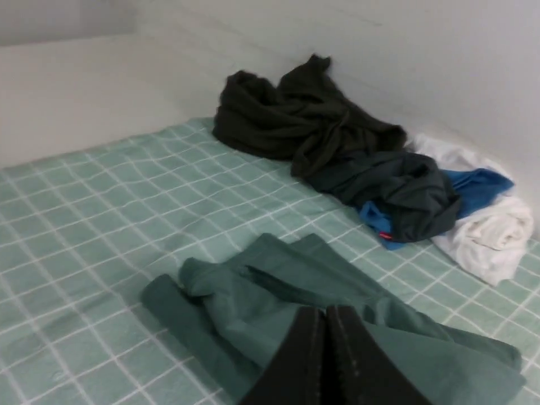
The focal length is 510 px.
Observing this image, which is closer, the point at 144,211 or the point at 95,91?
the point at 144,211

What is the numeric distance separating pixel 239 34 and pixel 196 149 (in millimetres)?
376

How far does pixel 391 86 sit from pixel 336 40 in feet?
0.478

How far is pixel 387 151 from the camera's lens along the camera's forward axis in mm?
821

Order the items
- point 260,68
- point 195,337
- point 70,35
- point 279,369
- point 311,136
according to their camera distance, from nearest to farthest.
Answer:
point 279,369
point 195,337
point 311,136
point 260,68
point 70,35

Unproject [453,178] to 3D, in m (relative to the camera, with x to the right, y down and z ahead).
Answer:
(0.275, -0.037, 0.749)

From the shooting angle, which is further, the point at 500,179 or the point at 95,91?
the point at 95,91

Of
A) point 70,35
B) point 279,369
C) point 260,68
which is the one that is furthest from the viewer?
point 70,35

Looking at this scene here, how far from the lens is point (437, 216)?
2.231ft

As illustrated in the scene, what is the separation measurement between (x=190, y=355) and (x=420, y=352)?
0.225 meters

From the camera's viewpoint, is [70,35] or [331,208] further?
[70,35]

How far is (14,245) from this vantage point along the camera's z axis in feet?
2.167

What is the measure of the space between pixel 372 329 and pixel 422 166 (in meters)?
0.305

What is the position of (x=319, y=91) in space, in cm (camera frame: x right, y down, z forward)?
(8.9, -19.8, 91.4)

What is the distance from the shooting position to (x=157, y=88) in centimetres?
120.0

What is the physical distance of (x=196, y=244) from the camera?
67.1 centimetres

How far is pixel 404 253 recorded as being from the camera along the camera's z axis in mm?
677

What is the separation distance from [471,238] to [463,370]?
0.264m

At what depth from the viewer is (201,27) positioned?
1.268m

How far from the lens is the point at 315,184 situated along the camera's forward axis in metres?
0.793

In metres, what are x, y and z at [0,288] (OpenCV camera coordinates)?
(-0.297, 0.095, 0.591)

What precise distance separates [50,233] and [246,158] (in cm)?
34.3

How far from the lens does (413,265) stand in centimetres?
65.5
